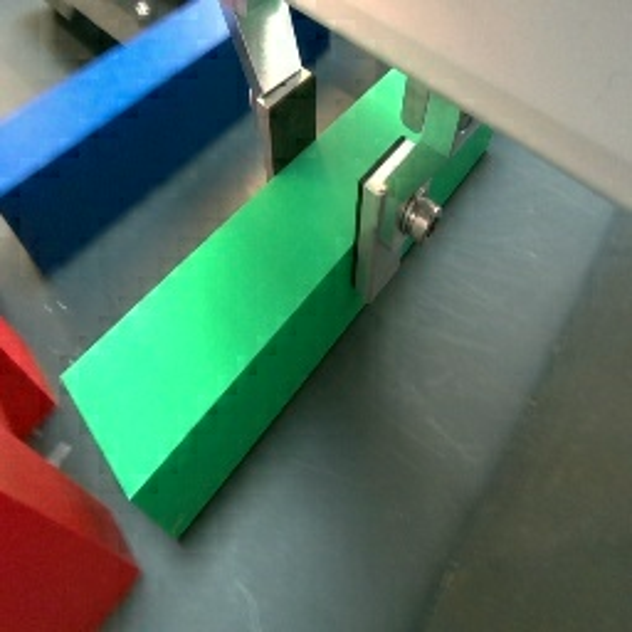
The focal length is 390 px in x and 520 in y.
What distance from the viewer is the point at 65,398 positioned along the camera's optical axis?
14.9 centimetres

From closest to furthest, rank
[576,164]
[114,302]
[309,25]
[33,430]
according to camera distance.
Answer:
[576,164] < [33,430] < [114,302] < [309,25]

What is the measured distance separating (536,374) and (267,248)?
107 mm

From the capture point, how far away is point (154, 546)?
0.124m

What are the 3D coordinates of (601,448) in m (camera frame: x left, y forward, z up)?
(-0.079, 0.104, -0.027)

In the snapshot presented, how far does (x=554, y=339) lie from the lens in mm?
151

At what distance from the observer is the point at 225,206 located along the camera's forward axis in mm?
192

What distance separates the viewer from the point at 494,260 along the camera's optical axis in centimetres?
16.9

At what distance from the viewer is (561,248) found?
171mm

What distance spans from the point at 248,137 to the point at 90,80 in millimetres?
78

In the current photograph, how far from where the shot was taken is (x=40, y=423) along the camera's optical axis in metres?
0.145

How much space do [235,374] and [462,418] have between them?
8.2 centimetres

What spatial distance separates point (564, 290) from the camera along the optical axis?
0.528ft

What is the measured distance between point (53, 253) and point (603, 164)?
0.652 ft

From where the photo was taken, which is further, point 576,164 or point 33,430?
point 33,430

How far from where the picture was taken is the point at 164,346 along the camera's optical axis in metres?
0.120

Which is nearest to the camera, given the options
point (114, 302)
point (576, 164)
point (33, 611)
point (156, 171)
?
point (576, 164)

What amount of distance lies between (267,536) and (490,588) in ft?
0.214

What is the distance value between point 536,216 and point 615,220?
35 mm

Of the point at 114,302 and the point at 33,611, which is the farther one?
the point at 114,302

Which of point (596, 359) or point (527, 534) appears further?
point (596, 359)

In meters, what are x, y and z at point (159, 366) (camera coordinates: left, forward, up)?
(0.046, 0.118, -0.012)

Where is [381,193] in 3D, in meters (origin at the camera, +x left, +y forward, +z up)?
(-0.022, 0.117, 0.028)
